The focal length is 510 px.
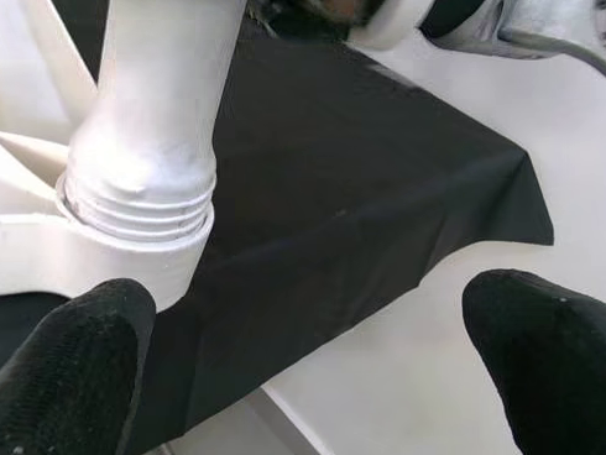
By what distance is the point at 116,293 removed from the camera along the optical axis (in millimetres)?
87

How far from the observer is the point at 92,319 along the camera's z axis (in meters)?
0.076

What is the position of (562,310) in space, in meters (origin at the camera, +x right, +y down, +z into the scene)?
(0.040, 0.013, 0.079)

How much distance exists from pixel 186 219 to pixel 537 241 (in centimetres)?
47.8

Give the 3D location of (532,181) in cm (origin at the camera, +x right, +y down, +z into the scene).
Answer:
(24.9, -5.0, 56.4)

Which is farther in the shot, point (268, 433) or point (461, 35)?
point (268, 433)

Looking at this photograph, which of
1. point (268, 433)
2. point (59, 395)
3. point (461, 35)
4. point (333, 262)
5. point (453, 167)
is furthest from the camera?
point (268, 433)

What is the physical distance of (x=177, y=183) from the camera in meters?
0.198

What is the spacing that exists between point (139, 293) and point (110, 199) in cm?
11.1

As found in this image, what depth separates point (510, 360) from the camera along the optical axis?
89 millimetres

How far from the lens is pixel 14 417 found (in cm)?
5.8

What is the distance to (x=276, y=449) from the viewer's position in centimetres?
89.7

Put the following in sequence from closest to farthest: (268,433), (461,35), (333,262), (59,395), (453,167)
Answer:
(59,395) < (461,35) < (333,262) < (453,167) < (268,433)

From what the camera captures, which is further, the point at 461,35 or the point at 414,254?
the point at 414,254

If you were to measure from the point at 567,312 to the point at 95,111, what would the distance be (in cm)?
17.4

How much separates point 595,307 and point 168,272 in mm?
176

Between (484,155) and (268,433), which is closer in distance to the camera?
(484,155)

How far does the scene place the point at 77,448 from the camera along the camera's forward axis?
63 millimetres

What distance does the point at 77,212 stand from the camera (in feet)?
0.646

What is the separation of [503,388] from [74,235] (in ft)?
0.544

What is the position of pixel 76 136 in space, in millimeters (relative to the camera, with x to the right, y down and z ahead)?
(-91, -37, 199)

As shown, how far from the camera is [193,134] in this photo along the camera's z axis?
0.194 m

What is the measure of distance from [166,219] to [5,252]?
0.206 ft
